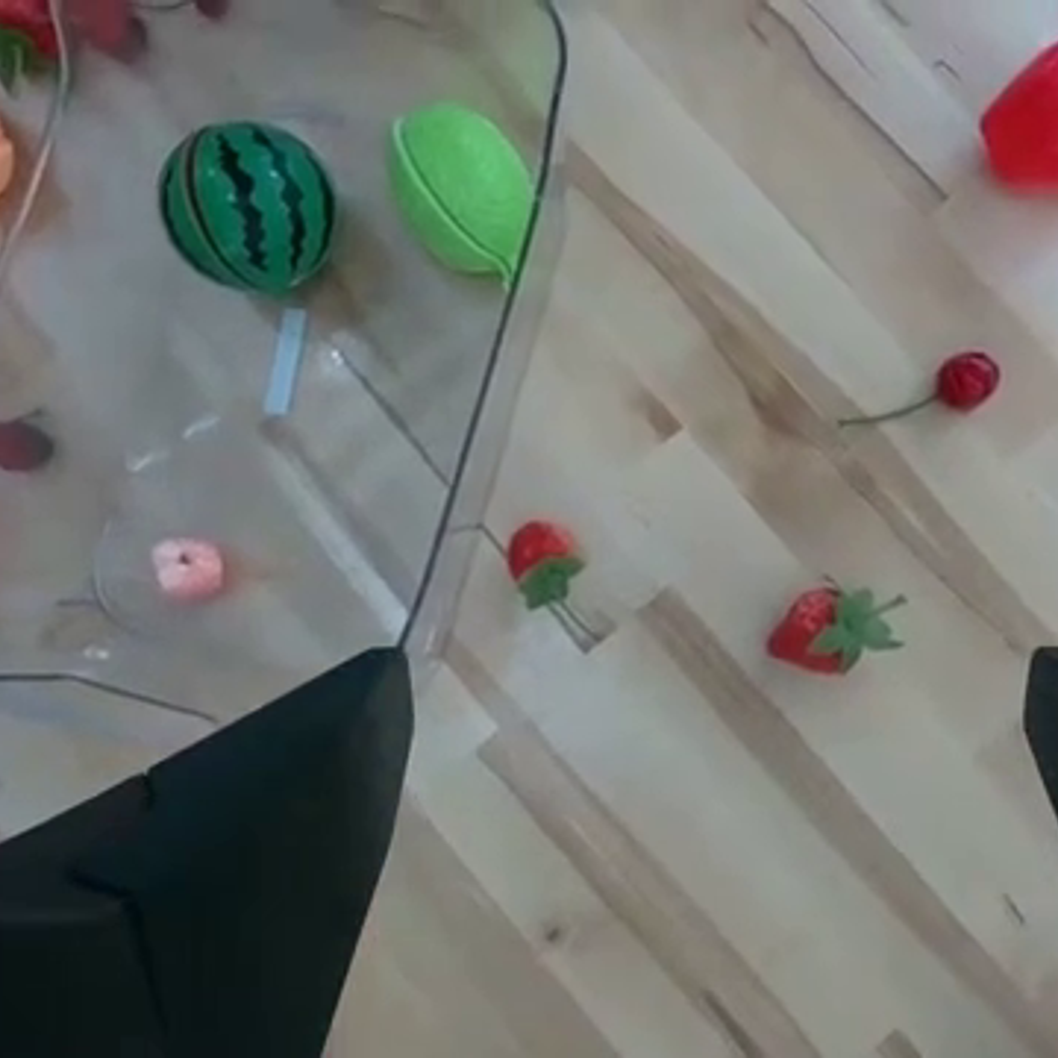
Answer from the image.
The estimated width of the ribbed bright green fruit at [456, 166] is 52 millimeters.
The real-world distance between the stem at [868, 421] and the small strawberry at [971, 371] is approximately 43 millimeters.
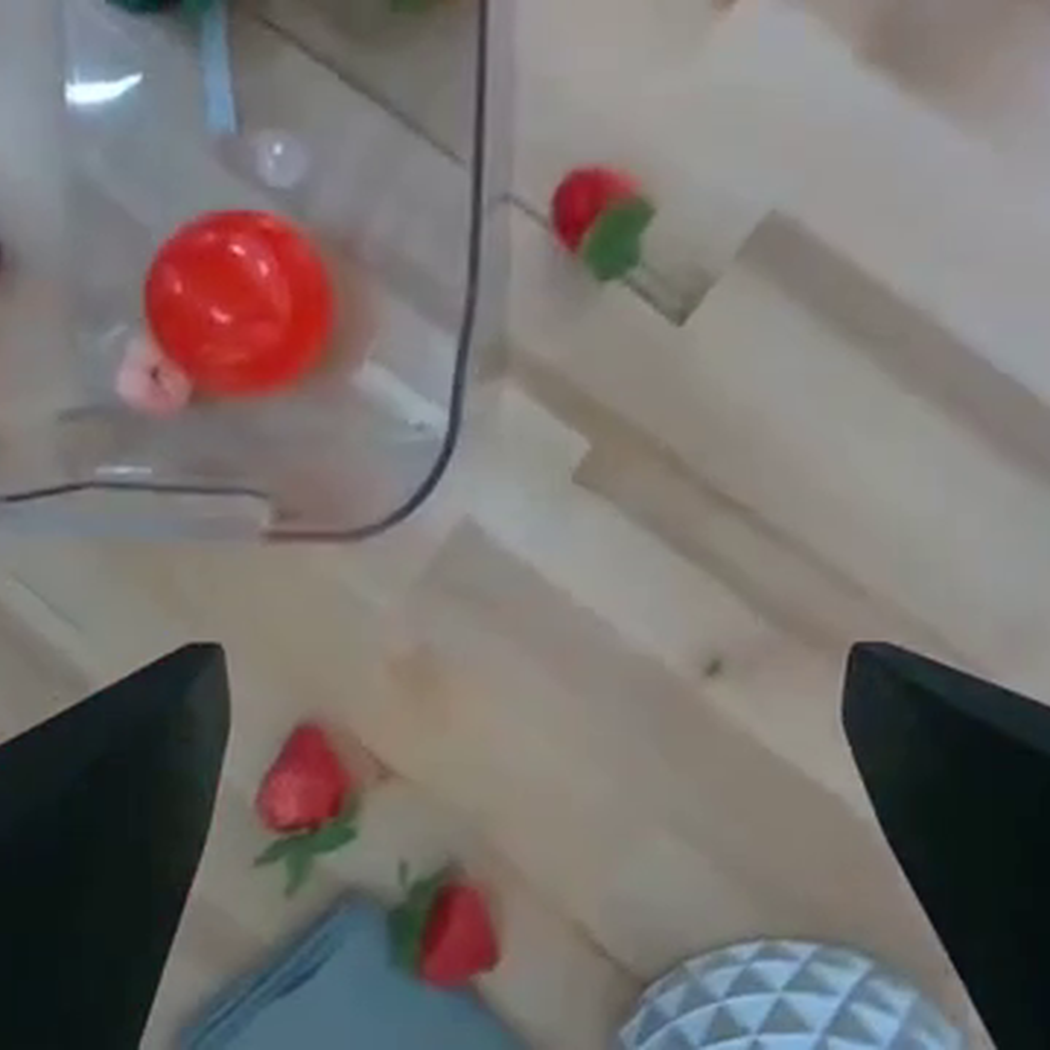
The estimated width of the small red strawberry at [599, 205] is 32 millimeters.
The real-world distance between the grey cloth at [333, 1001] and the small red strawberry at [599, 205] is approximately 274 millimeters.
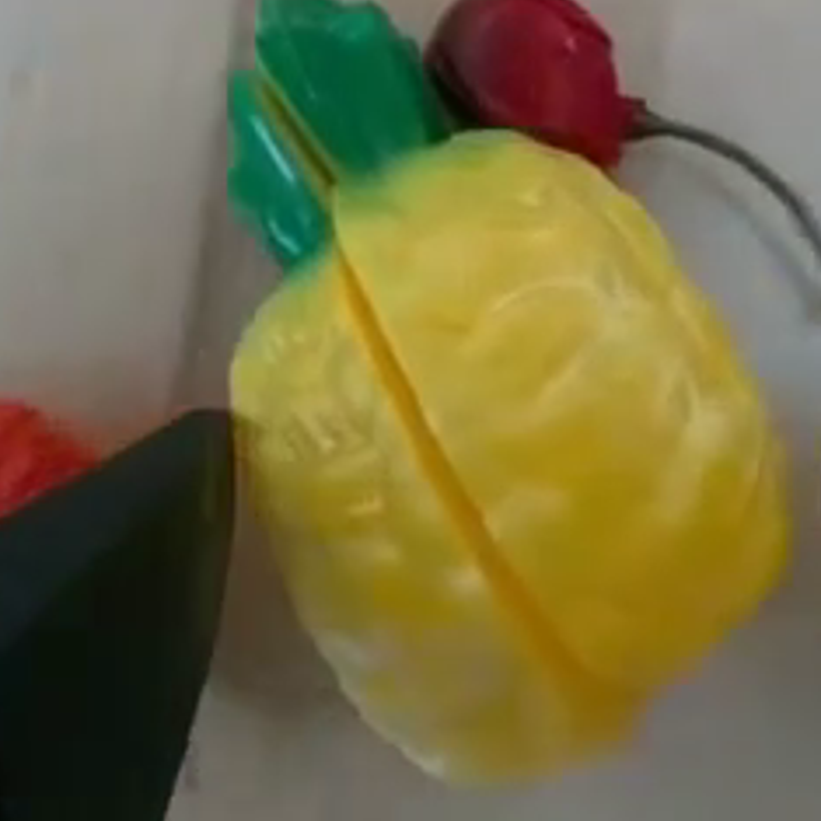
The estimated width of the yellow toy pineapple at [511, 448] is 43 millimeters.
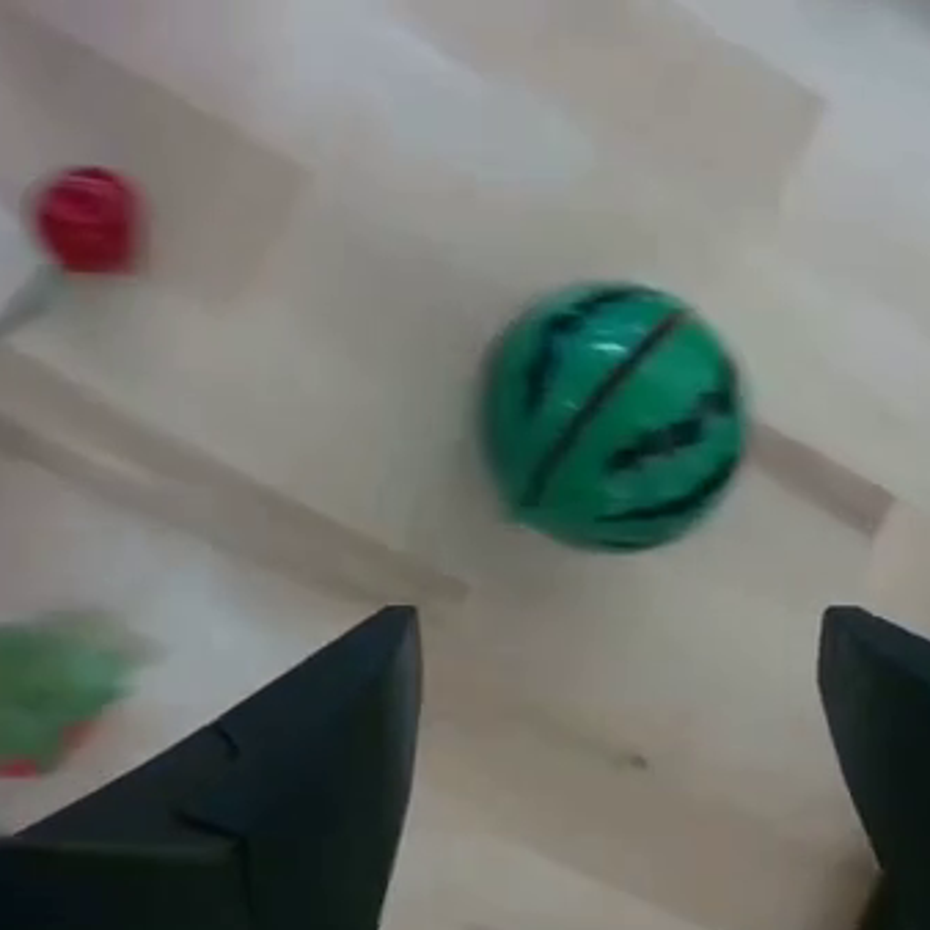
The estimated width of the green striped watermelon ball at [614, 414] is 57 millimeters.
